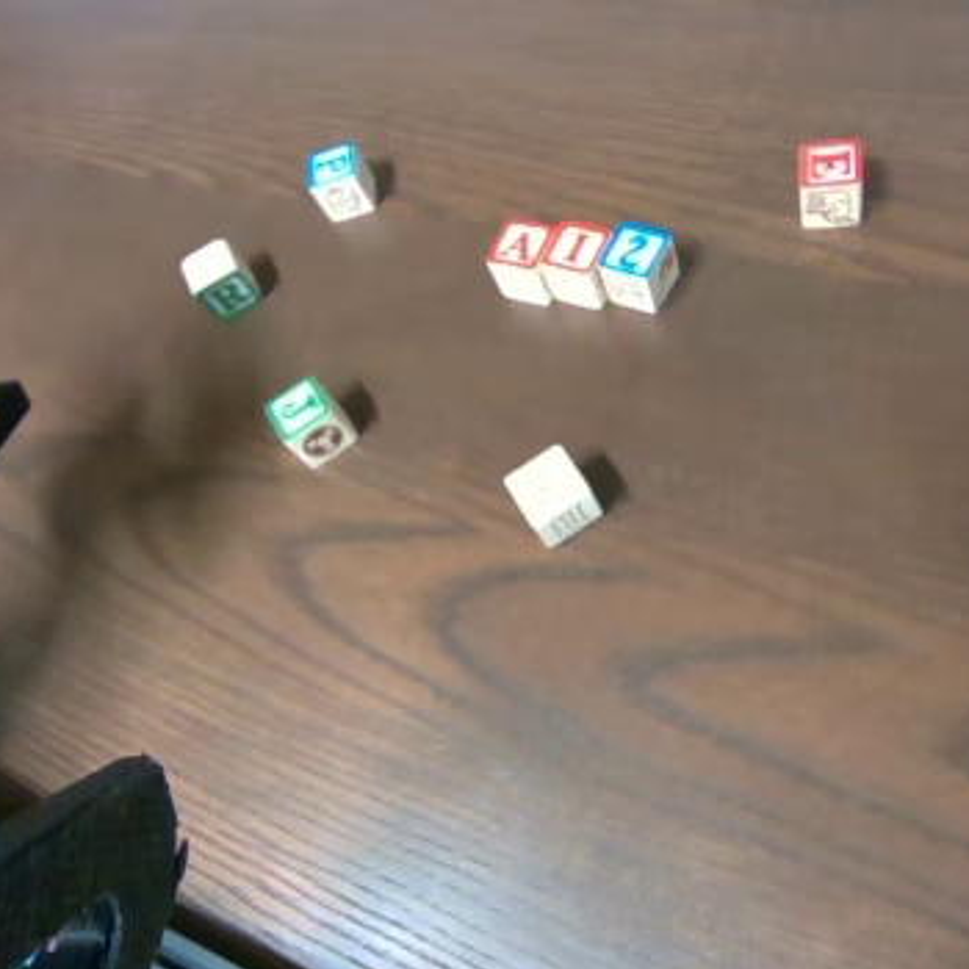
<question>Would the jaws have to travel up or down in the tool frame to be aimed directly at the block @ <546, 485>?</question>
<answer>To aim directly at the block @ <546, 485>, the end effector must shift, in its own frame, down.</answer>
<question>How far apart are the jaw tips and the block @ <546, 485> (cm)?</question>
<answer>Right now, the block @ <546, 485> is 31.5 centimetres from the gripper tips.</answer>
